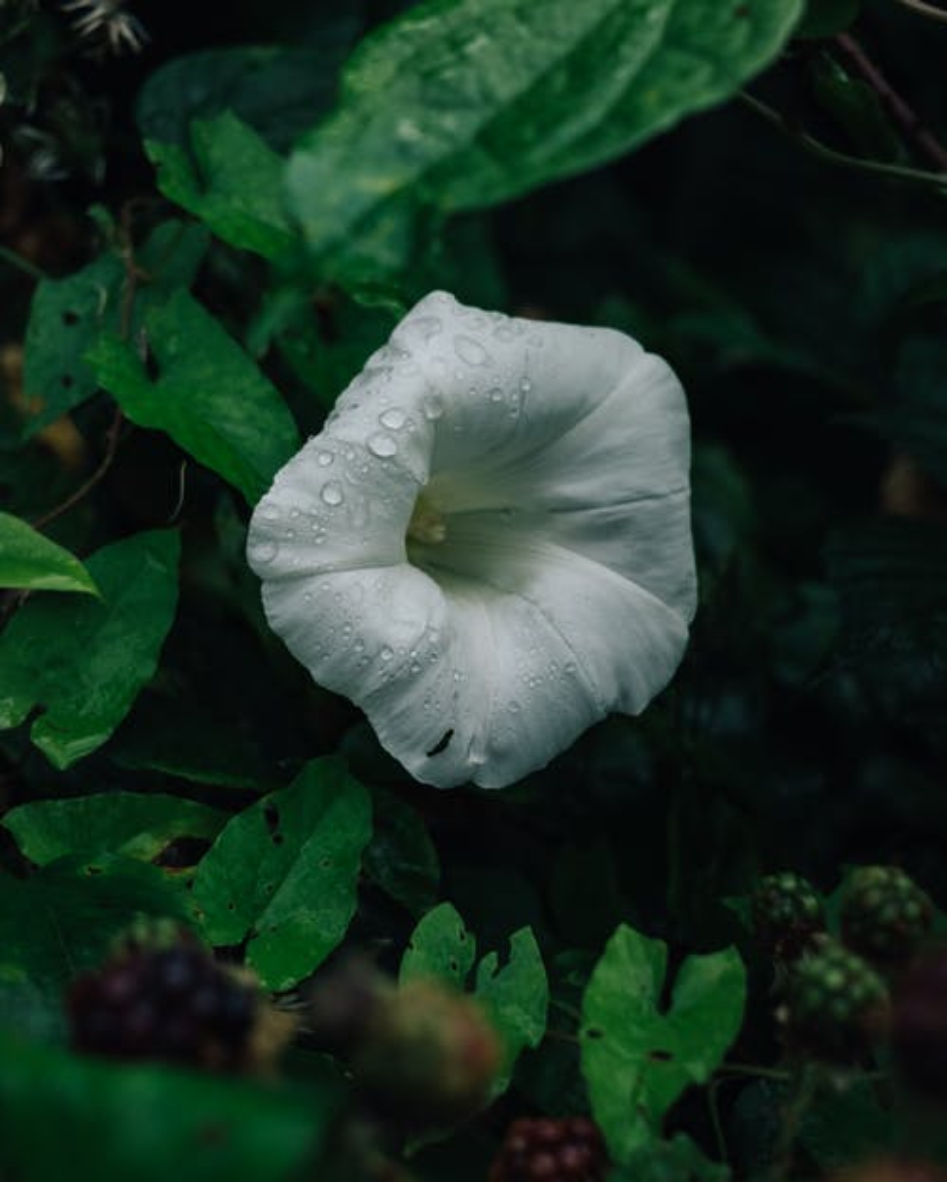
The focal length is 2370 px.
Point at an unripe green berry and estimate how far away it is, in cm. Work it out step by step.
Location: (885, 913)
Edges: (866, 866), (902, 963)
Span in pixels = √((902 - 866)² + (963 - 866)²) = 103 px
True span ≈ 1.3 cm
Distance = focal length · true span / span in pixels = 2370 · 1.3 / 103 = 29.9 cm
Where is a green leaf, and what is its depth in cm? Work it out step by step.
Location: (652, 1033)
Edges: (608, 1146), (688, 957)
Span in pixels = √((688 - 608)² + (1146 - 957)²) = 205 px
True span ≈ 2.7 cm
Distance = focal length · true span / span in pixels = 2370 · 2.7 / 205 = 31.2 cm
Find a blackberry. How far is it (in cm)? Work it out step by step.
Location: (163, 1006)
Edges: (67, 997), (256, 1016)
Span in pixels = √((256 - 67)² + (1016 - 997)²) = 190 px
True span ≈ 2.0 cm
Distance = focal length · true span / span in pixels = 2370 · 2.0 / 190 = 24.9 cm
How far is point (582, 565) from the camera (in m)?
0.396
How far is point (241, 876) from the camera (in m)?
0.344
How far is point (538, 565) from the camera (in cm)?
40.2
